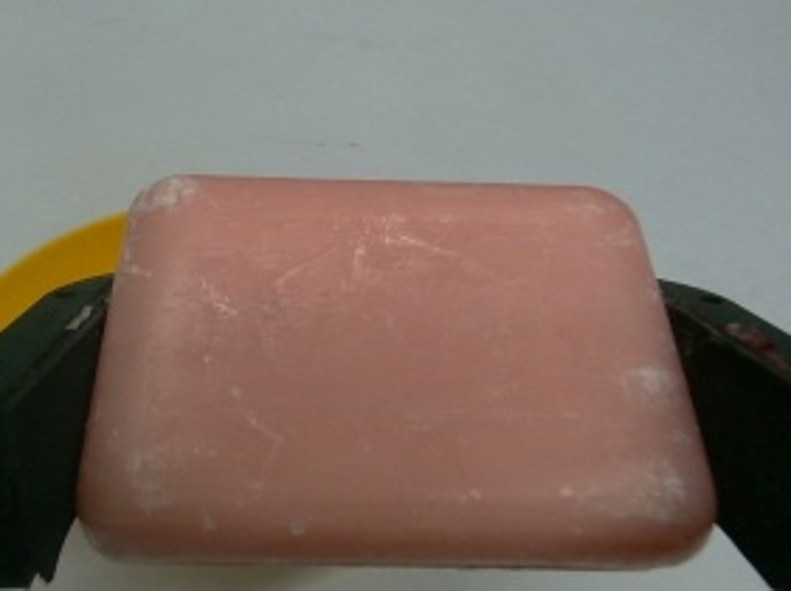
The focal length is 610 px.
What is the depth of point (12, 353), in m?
0.07
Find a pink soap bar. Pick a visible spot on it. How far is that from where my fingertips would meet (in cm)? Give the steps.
Where the fingertips would meet: at (367, 313), depth ≈ 11.4 cm
Pink soap bar: at (392, 392), depth ≈ 7.3 cm
Ahead = object depth - fingertip depth = 7.3 - 11.4 = -4.1 cm
Right of the fingertips ≈ 0.0 cm
Down from the fingertips ≈ 0.7 cm
Distance = sqrt(ahead^2 + right^2 + down^2) = sqrt((-4.1)^2 + 0.0^2 + 0.7^2) = 4.2 cm
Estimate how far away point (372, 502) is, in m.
0.07
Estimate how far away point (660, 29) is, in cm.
31.3
